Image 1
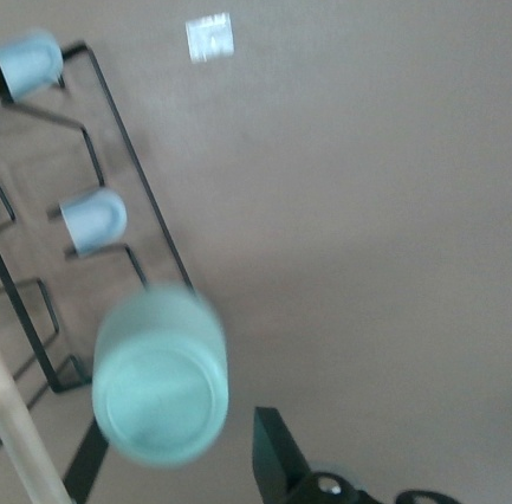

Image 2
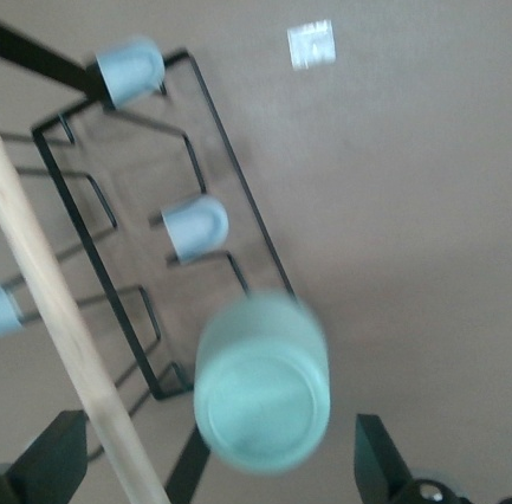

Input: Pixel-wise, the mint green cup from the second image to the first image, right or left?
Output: Left.
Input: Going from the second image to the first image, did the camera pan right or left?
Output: Right.
